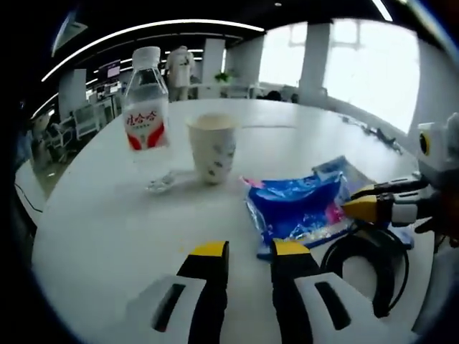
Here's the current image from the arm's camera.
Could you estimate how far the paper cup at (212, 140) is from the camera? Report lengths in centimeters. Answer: approx. 15.8 cm
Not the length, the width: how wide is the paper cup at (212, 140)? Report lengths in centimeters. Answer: approx. 5.2 cm
